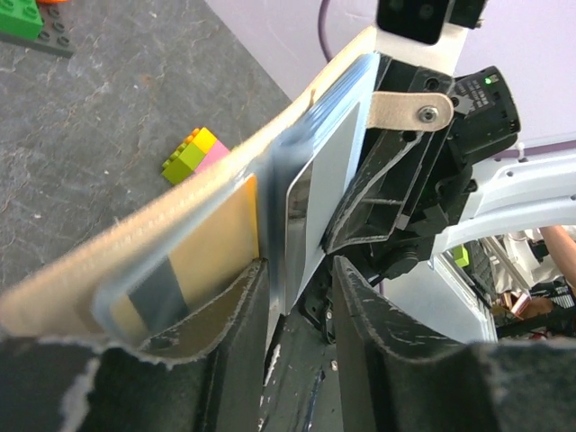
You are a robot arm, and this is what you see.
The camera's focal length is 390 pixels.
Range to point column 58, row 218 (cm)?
approximately 29.1 cm

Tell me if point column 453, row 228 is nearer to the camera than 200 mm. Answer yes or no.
no

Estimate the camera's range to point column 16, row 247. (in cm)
approximately 26.2 cm

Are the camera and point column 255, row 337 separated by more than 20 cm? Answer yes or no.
no

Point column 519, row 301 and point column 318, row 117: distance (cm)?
approximately 355.6 cm

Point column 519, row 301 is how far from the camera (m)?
approximately 3.066 m

